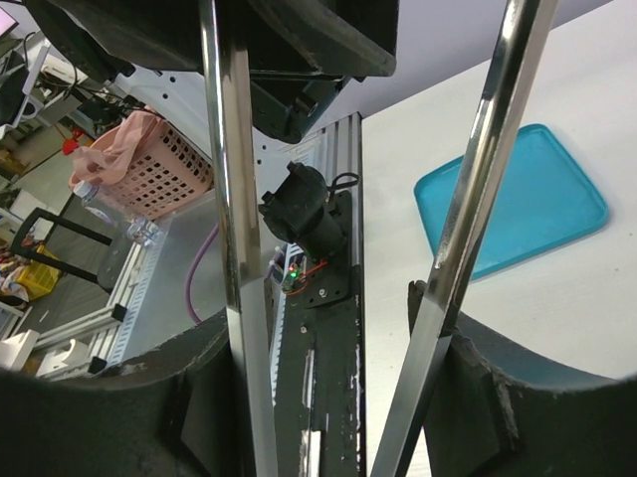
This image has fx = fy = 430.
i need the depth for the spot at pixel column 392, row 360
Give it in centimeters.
46.1 centimeters
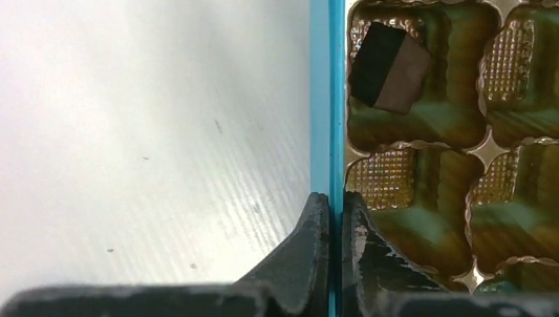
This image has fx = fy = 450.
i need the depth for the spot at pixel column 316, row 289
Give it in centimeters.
7.6 centimeters
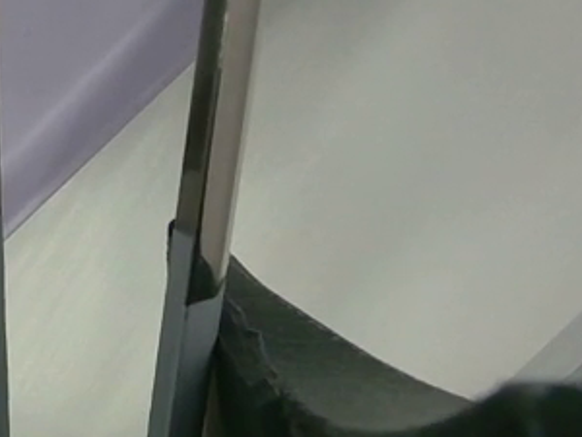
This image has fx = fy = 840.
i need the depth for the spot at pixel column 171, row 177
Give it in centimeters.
18.9 centimeters
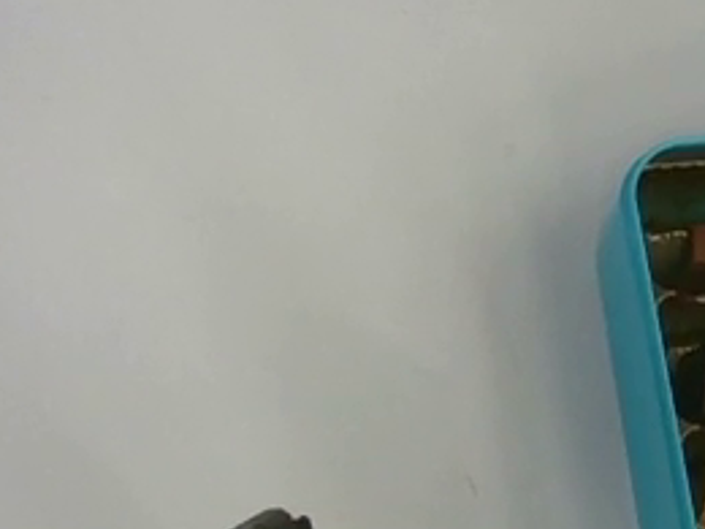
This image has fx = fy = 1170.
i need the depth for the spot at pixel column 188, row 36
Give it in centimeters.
44.2 centimeters
